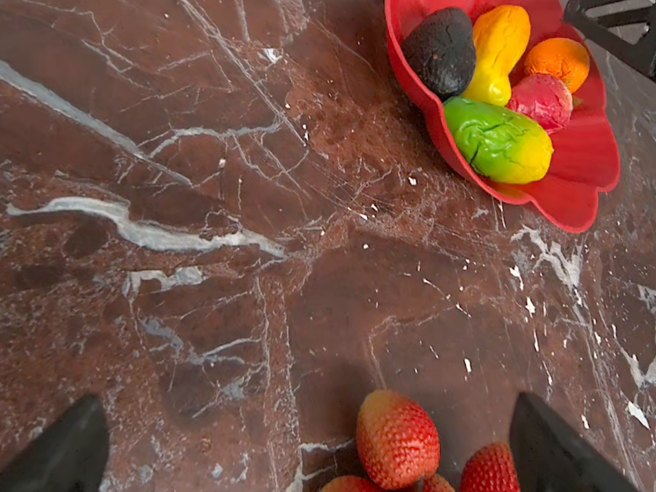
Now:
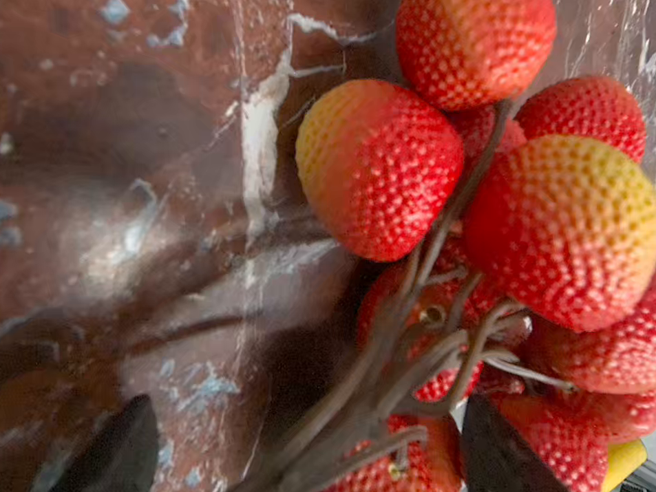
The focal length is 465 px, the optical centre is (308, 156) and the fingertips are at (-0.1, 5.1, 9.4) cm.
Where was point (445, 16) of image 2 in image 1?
[369, 441]
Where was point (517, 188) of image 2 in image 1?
out of view
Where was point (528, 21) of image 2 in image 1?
[408, 440]
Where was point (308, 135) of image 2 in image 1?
out of view
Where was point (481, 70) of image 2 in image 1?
[390, 471]
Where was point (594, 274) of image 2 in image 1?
out of view
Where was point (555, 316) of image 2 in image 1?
out of view
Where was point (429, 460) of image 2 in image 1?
out of view
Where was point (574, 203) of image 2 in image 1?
out of view
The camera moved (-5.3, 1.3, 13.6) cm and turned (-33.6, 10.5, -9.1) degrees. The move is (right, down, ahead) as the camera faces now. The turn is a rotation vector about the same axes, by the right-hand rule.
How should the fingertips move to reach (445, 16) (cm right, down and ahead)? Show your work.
In image 1: (369, 441)
Lens distortion: small
Corrected for the turn = (369, 441) rotated by (33.6, -10.5, 9.1) degrees = (260, 138)
Shift in x = 260 - 445 = -185 px
Pixels from centre = 260 - 308 = -48 px
Depth = (focal length * move right - pixels from centre * move ahead) / shift = (465 * (-5.3) - (-48) * 13.6) / (-185) = (-2464.5 - (-652.8)) / (-185) = -1811.7 / (-185) = 9.8 cm
Right of the camera ~ 2.9 cm
Down from the camera ~ -2.7 cm
Offset = (right, down, depth) - fingertips = (2.9, -2.7, 9.8) - (-0.1, 5.1, 9.4) = (3.0, -7.8, 0.4) cm
Between the fingers? no
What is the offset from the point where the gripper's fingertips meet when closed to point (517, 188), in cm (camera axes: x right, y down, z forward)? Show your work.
In image 1: out of view, so can't triangulate
Depth by eye ~ 9.8 cm
Right of the camera = (x - centre x) * depth / focal length = (517 - 308) * 9.8 / 465 = 4.4 cm
Down from the camera = (y - centre y) * depth / focal length = (188 - 156) * 9.8 / 465 = 0.7 cm
Offset = (right, down, depth) - fingertips = (4.4, 0.7, 9.8) - (-0.1, 5.1, 9.4) = (4.5, -4.4, 0.4) cm
Between the fingers? no
